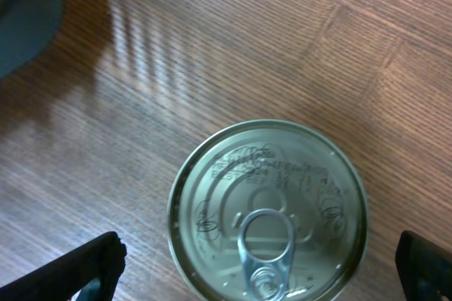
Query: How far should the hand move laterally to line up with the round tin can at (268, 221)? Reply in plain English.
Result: Roughly 0.4cm to the right for the round tin can at (268, 221).
